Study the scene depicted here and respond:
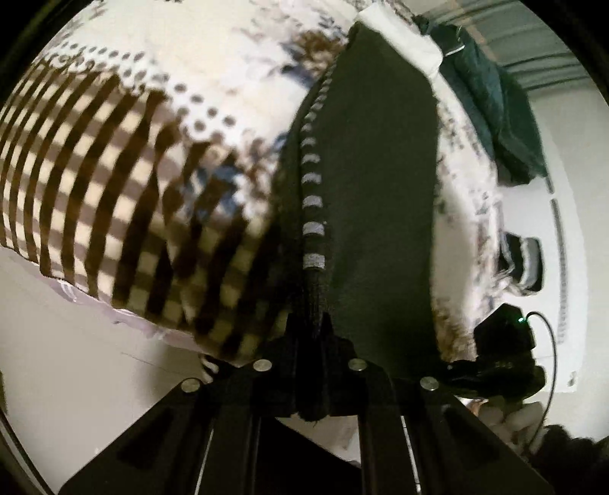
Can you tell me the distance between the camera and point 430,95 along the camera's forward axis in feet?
1.210

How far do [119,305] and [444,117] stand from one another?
2.382 ft

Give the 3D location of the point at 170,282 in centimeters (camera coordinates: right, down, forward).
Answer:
(-9.3, 1.9, 14.3)

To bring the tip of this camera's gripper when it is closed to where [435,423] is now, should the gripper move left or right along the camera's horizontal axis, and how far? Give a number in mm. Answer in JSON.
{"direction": "right", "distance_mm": 36}

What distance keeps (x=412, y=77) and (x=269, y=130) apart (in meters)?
0.384

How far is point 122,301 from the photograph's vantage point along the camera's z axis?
12.3 cm

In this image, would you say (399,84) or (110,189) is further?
(399,84)

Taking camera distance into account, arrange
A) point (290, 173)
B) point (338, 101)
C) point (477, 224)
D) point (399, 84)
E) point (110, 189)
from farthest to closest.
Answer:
point (477, 224) → point (399, 84) → point (338, 101) → point (290, 173) → point (110, 189)

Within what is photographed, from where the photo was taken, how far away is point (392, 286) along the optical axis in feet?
0.812

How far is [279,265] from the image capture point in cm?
18.5

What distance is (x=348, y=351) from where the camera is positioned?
8.7 centimetres

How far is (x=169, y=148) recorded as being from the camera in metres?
0.136

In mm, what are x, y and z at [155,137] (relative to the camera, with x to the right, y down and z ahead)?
(-108, -85, 129)

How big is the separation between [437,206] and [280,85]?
1.043 ft

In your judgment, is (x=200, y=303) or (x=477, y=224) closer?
(x=200, y=303)

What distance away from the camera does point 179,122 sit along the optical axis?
0.138 m

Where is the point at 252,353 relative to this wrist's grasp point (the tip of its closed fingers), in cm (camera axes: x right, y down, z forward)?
(-4.2, 4.3, 4.1)

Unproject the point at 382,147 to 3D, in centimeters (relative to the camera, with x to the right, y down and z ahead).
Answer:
(9.4, -13.2, 25.6)

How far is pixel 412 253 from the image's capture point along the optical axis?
267 millimetres

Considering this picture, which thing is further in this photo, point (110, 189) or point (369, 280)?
point (369, 280)

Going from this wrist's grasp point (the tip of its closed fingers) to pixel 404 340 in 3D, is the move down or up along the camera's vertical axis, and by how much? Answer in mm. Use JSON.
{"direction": "down", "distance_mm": 69}

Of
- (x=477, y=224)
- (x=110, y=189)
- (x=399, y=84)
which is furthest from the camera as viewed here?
(x=477, y=224)

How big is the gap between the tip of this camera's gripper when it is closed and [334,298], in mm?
82

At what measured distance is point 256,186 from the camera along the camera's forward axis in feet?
0.576

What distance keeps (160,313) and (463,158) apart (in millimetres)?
715

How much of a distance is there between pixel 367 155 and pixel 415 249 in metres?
0.127

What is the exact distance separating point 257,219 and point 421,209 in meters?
0.225
